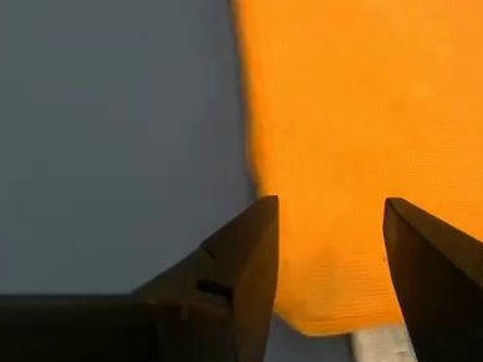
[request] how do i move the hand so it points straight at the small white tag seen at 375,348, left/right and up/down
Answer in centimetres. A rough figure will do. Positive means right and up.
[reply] +2, -6
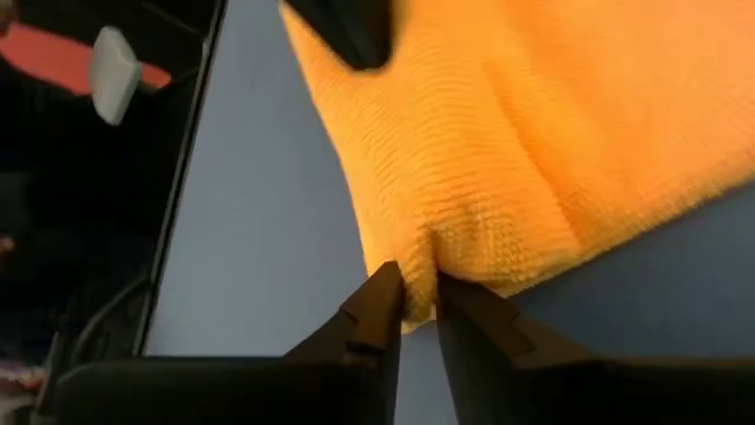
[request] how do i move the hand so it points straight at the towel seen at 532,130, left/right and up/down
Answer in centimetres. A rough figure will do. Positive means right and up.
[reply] +3, +4
